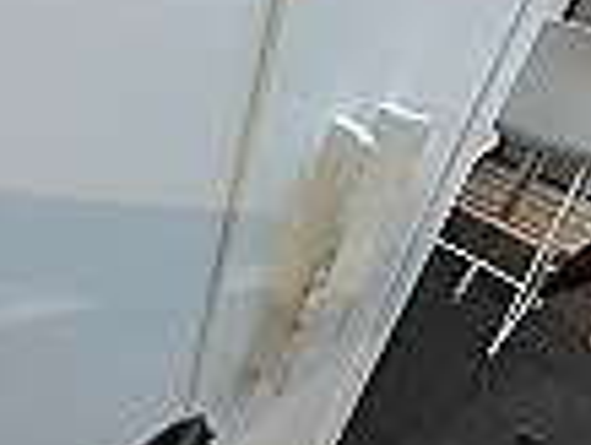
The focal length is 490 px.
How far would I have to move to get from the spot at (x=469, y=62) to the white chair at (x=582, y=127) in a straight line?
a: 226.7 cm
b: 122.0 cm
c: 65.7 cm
b

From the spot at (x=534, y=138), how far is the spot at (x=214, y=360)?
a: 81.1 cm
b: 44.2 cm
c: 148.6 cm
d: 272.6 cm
c

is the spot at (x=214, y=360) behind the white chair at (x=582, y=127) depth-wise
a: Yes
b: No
b

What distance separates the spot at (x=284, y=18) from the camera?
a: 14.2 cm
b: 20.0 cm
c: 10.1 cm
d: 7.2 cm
b

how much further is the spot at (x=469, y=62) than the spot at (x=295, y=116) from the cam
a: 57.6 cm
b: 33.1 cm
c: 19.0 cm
c

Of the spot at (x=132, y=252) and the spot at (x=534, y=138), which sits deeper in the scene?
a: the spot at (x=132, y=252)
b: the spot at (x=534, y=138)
b

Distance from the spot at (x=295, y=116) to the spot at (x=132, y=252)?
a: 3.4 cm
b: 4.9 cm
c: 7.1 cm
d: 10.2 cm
d

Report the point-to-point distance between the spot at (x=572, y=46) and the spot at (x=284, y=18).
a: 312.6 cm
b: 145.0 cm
b

